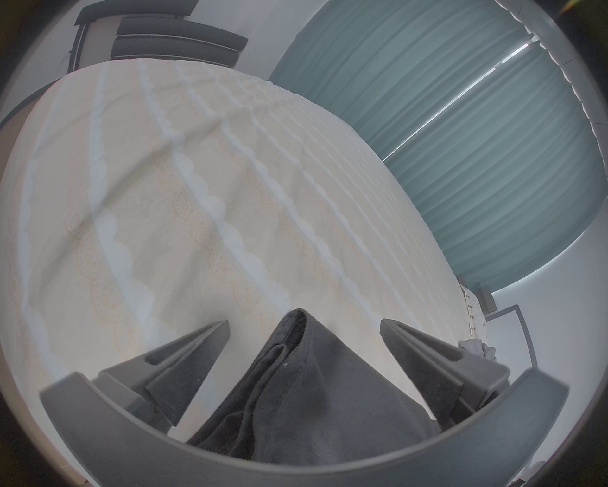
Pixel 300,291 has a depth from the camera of 13.6 centimetres.
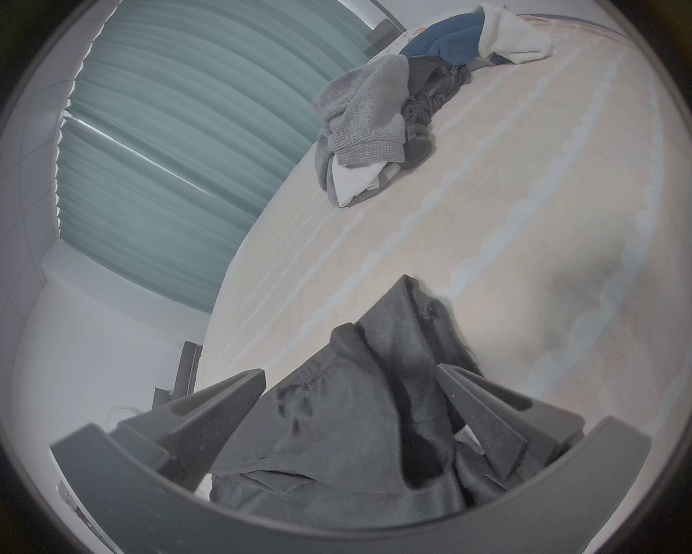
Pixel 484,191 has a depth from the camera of 12.2 centimetres.
